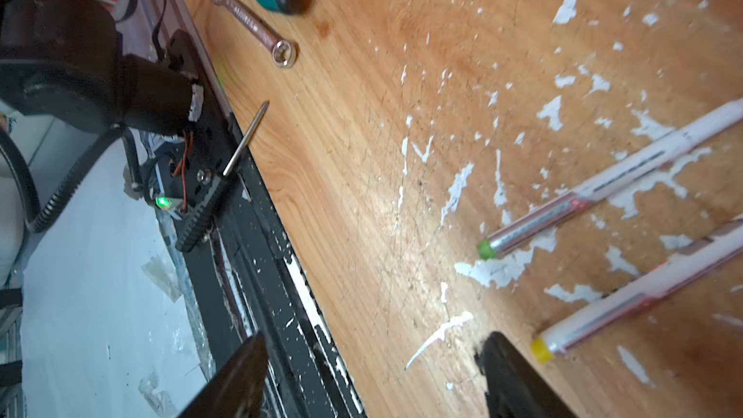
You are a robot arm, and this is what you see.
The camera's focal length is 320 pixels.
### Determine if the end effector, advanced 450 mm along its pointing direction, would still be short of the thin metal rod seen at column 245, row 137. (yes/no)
no

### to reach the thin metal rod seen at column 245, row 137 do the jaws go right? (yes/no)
no

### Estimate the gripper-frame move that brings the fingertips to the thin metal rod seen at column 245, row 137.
112 mm to the left, 21 mm down and 207 mm forward

